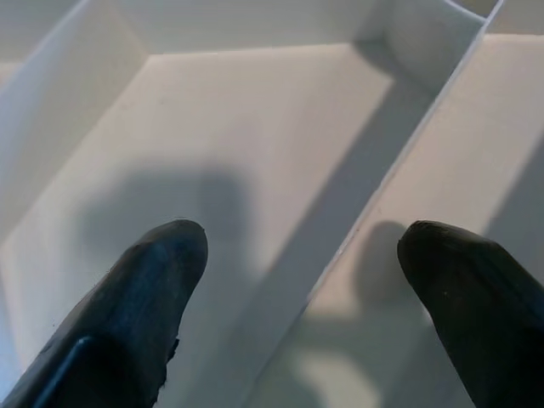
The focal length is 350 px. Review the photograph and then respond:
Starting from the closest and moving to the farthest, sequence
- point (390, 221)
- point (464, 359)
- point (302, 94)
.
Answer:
point (464, 359)
point (390, 221)
point (302, 94)

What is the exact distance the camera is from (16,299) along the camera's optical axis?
0.159m

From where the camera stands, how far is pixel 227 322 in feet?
0.403

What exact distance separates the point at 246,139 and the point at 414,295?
0.308 ft

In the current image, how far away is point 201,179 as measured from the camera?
0.156 m

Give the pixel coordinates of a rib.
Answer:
(374, 195)

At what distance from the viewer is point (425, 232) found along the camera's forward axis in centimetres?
8.9

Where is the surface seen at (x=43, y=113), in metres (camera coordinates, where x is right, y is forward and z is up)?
(-0.111, 0.164, 0.044)

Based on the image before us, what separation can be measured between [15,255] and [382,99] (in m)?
0.181

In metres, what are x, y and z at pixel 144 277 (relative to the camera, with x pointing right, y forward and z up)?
(-0.026, 0.067, -0.014)

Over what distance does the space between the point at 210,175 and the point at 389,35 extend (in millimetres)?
91

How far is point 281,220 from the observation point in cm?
13.5

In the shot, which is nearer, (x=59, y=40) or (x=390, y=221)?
(x=390, y=221)

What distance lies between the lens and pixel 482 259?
0.240 feet

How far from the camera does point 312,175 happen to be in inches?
5.48

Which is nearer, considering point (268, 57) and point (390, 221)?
point (390, 221)

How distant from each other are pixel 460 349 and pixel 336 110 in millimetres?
102

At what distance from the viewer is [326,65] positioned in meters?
0.151
